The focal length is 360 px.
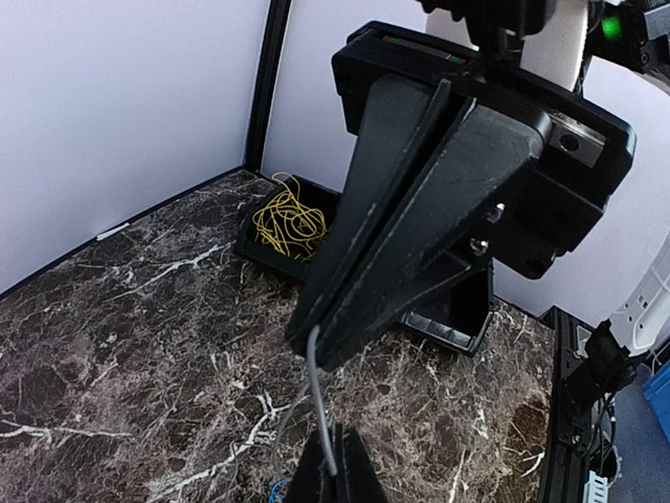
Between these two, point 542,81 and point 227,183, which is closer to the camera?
point 542,81

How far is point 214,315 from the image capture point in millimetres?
435

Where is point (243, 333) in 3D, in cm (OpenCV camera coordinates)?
(-10.1, 9.8, 42.5)

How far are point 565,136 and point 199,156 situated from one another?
677 millimetres

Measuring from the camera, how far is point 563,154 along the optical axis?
0.085 m

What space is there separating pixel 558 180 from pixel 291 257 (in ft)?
1.467

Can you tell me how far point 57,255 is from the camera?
17.66 inches

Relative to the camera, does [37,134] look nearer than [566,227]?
No

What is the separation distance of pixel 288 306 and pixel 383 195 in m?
0.404

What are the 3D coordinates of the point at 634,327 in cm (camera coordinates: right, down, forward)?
(37.1, 8.9, 31.4)

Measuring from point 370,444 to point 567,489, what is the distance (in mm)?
279

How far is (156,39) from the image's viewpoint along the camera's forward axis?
434 mm

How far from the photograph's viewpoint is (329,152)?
2.368 ft

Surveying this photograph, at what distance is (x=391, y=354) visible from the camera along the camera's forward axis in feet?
1.475

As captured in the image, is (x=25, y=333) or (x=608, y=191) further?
(x=25, y=333)

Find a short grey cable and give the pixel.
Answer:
[319,398]

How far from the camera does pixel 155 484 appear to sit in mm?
259

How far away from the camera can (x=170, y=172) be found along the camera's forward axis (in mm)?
606
